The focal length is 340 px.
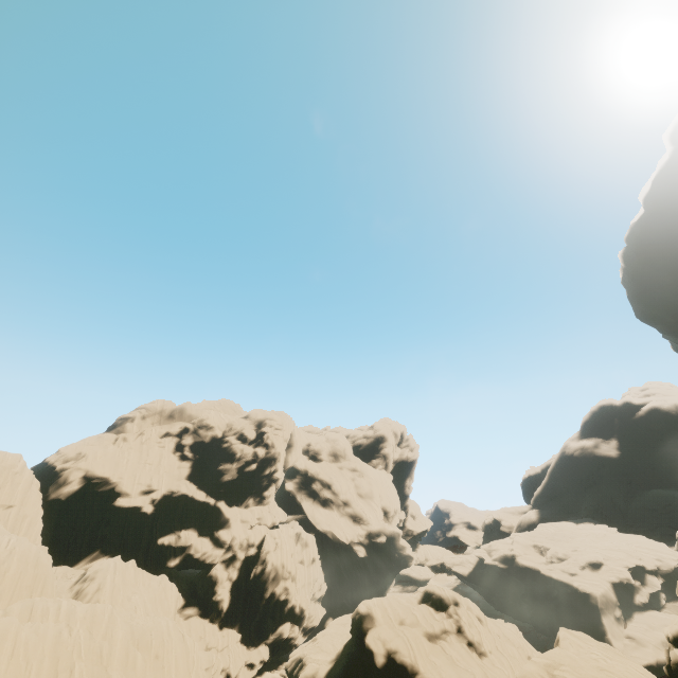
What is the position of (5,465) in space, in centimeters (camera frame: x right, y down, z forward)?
(-4294, 1631, 4369)

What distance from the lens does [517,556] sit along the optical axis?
59938 millimetres

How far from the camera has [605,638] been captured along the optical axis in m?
43.7

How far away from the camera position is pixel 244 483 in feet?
192

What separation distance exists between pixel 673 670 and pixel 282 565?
44.0m

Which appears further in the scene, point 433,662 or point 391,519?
point 391,519

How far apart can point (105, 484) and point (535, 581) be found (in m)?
69.1

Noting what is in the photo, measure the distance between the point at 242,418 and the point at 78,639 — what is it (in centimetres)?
4739

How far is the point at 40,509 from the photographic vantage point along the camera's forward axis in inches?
1750

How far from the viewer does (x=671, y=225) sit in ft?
88.2

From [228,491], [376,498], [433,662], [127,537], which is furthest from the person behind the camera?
[376,498]

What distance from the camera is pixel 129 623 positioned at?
3156 cm

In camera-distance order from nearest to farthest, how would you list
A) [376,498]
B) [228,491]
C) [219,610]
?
[219,610]
[228,491]
[376,498]

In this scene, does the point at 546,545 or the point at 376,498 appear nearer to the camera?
the point at 546,545

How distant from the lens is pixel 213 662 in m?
38.5

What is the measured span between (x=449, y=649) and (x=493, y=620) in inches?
528

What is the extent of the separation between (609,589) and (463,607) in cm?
3106

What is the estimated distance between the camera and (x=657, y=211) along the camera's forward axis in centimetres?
2814

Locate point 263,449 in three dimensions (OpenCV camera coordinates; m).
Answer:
(-13.83, 20.21, 61.88)

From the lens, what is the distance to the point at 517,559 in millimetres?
59344

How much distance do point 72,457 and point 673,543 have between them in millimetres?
102570

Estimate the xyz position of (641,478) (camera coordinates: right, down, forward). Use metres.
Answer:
(68.98, 31.77, 77.31)

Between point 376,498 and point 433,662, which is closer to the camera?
point 433,662
